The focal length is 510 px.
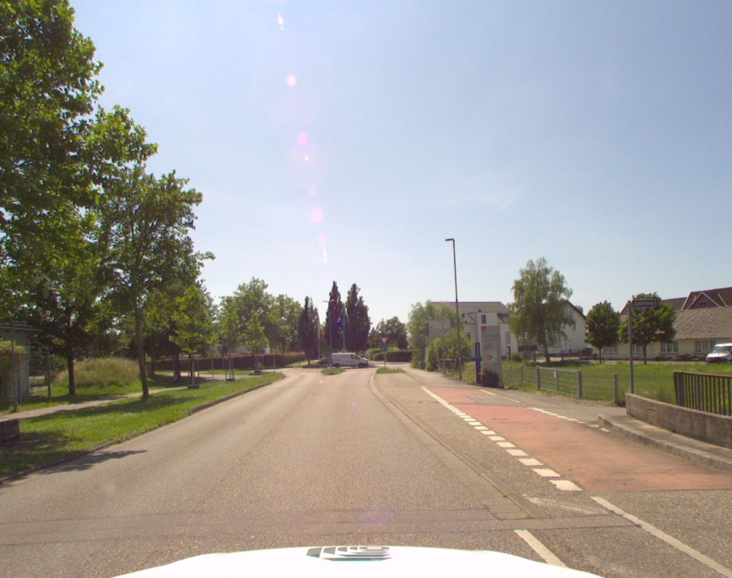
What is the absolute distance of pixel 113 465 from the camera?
24.2ft

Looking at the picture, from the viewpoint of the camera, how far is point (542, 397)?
1888 cm

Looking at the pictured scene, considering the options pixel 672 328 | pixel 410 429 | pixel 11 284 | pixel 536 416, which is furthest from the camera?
pixel 672 328

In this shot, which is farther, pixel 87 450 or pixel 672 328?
pixel 672 328

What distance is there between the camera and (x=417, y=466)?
6.89m

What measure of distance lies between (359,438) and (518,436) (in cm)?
290

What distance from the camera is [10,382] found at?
2405cm

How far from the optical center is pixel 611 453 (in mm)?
7485

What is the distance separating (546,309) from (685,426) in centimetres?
6147

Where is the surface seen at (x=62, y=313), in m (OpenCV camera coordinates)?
(-18.59, 1.51, 30.31)

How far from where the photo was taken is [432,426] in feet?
35.5

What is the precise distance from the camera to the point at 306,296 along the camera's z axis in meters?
74.3

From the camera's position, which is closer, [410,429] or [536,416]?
[410,429]

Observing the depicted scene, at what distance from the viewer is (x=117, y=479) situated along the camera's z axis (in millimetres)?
6327

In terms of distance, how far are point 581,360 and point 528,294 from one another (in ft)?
34.6

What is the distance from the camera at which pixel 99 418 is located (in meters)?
15.5

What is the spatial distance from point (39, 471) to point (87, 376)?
3810 cm

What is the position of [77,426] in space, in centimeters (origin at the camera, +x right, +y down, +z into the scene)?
(-776, 365, 1297)

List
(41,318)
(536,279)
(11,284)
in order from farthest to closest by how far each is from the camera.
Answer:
(536,279)
(41,318)
(11,284)

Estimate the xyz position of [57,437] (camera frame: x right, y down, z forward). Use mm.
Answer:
(-6882, 3253, 10700)

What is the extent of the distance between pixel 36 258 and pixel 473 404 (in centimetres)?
1469

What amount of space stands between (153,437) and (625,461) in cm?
905

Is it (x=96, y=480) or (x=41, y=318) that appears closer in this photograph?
(x=96, y=480)
